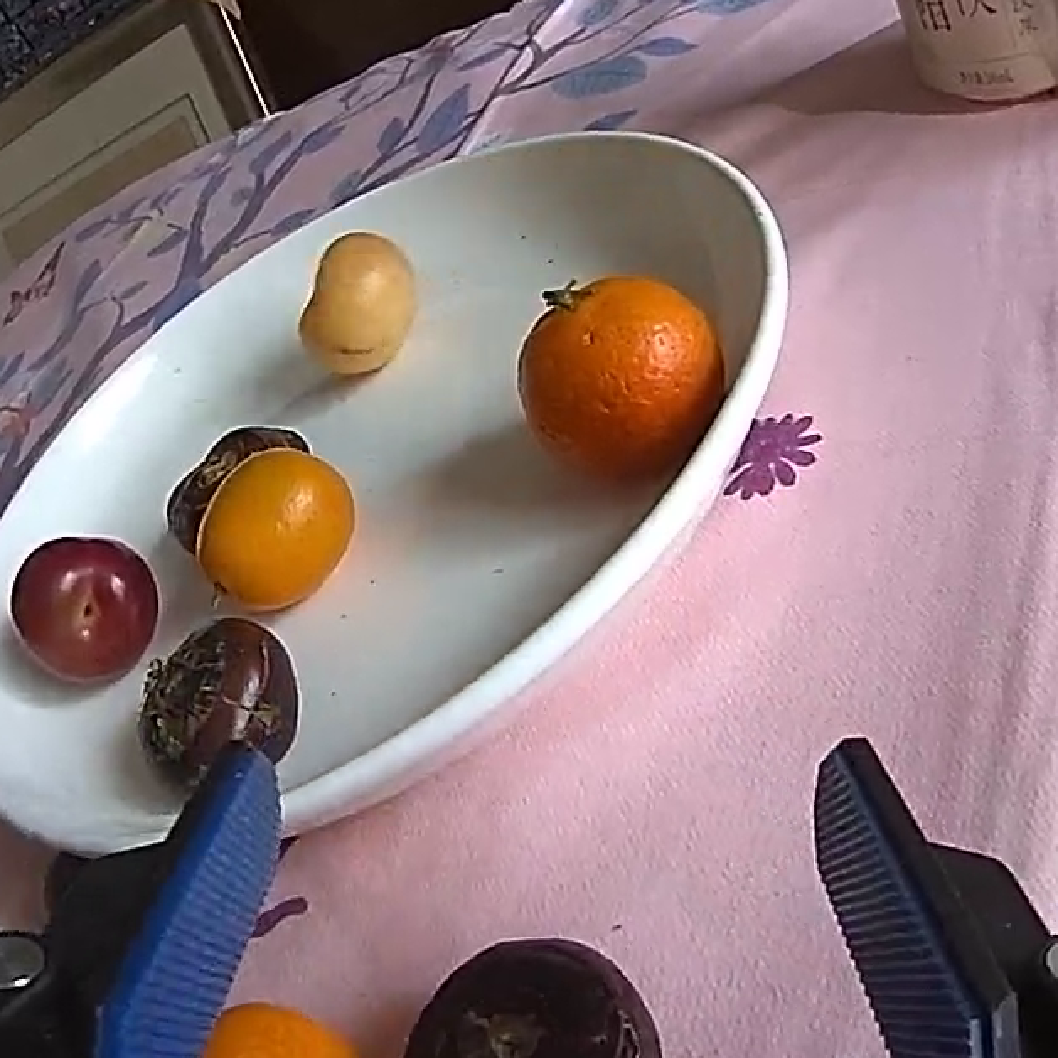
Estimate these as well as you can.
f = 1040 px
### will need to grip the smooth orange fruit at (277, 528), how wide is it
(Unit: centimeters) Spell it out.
Three centimetres.

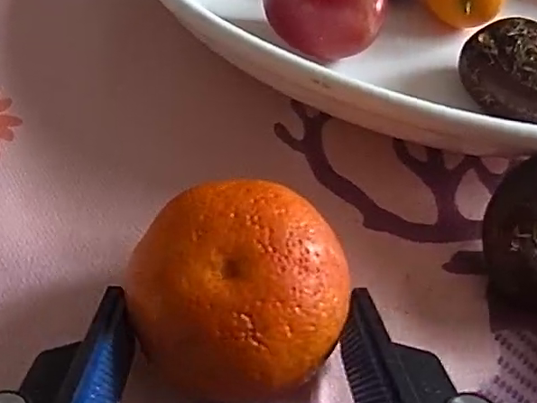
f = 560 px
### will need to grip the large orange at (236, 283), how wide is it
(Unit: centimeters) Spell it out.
Four centimetres.

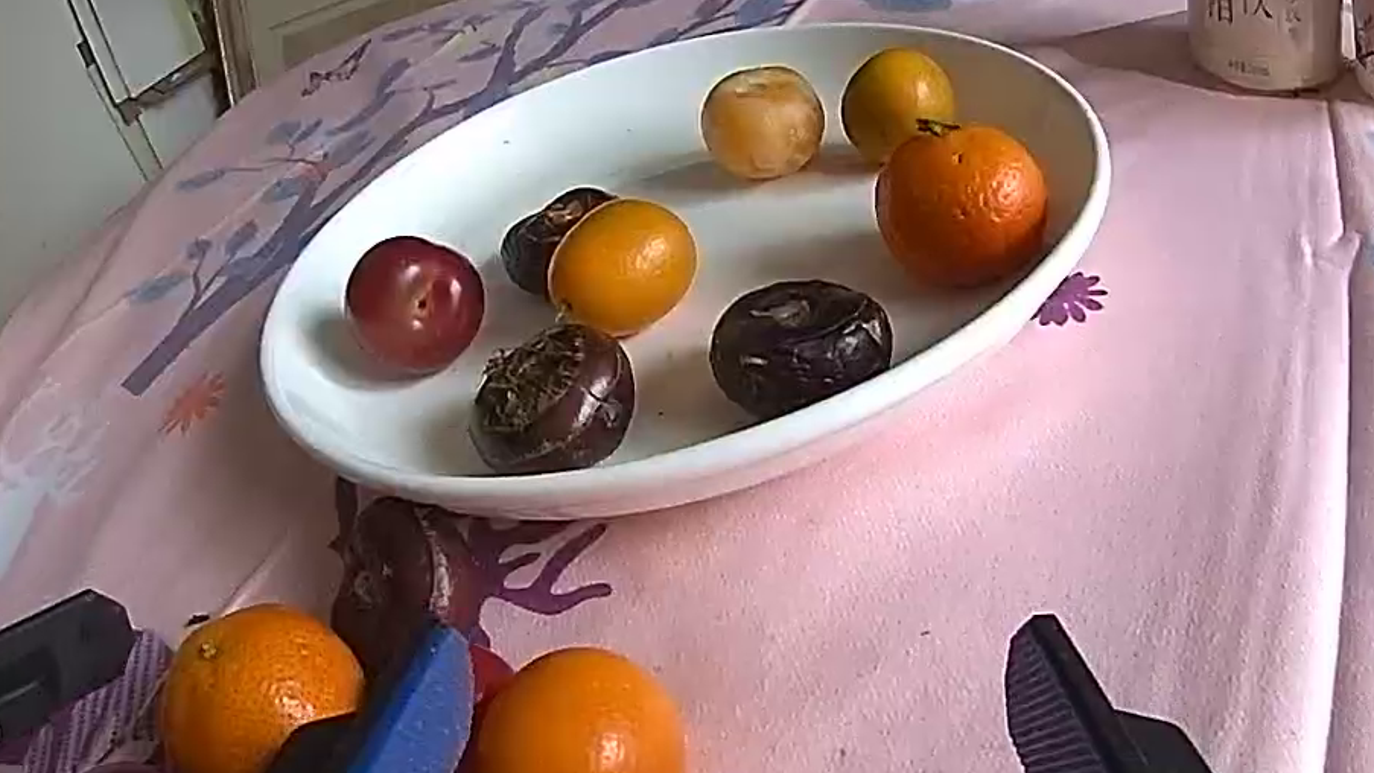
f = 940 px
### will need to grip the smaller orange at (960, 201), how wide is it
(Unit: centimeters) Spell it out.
Four centimetres.

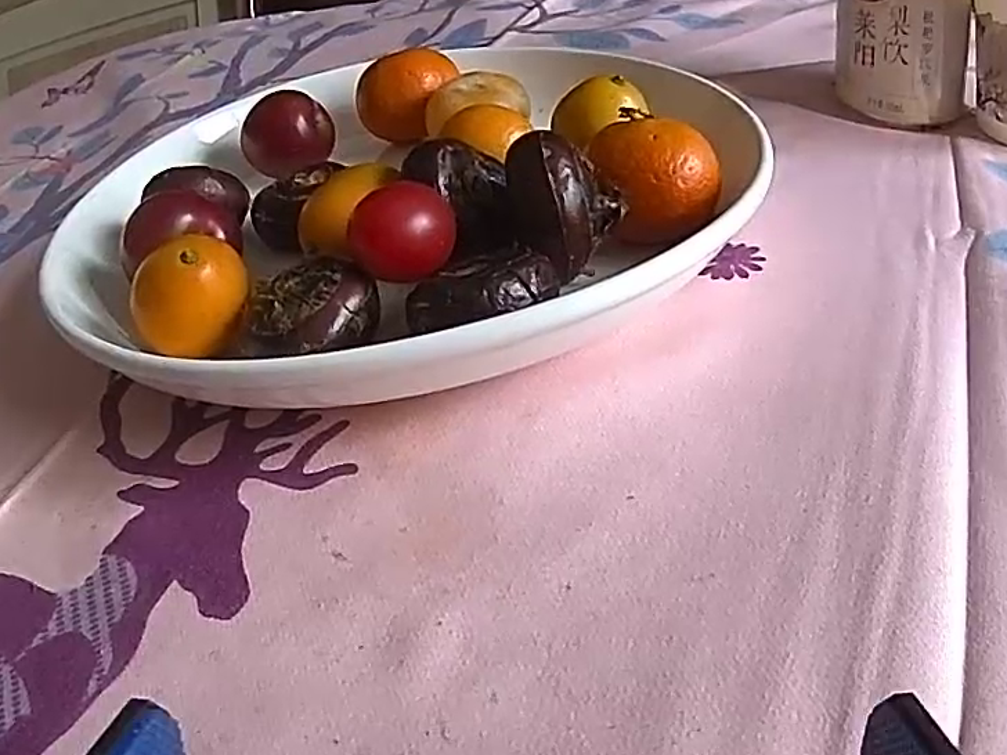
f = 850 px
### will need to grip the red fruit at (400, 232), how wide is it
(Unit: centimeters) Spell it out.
Three centimetres.

